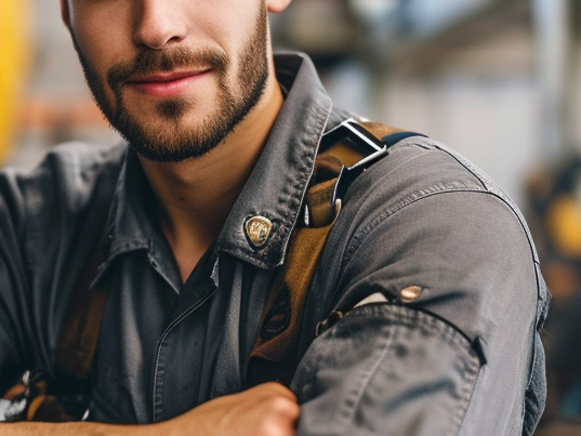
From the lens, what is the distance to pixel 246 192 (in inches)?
55.0

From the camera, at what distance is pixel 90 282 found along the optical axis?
1479 mm

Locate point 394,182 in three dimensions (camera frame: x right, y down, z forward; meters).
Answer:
(0.11, -0.04, 1.30)

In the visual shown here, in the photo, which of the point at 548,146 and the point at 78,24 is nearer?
the point at 78,24

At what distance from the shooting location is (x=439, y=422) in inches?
42.8

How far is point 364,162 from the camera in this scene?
137 cm

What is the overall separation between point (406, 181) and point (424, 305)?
0.65 feet

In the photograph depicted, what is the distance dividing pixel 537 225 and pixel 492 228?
5250 mm

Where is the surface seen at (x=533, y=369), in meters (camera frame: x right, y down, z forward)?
(0.26, 0.17, 1.33)

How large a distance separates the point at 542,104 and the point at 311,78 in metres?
6.15

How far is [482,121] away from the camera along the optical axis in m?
15.1

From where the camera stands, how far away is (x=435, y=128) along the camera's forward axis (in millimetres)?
14553

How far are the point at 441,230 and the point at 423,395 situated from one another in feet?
0.65

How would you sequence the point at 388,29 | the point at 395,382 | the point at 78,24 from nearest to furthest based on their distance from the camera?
1. the point at 395,382
2. the point at 78,24
3. the point at 388,29

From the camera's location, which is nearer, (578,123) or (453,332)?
(453,332)

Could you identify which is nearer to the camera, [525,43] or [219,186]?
[219,186]

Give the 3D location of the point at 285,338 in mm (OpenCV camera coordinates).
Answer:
(-7, 134, 1301)

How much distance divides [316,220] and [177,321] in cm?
21

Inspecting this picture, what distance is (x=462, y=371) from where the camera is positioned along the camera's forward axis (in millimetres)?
1122

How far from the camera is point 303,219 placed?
1.37 meters

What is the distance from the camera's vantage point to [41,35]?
1148 cm

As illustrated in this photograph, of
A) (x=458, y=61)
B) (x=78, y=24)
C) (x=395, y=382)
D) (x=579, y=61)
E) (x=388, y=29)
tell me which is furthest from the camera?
(x=458, y=61)

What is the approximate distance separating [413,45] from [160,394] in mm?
8418
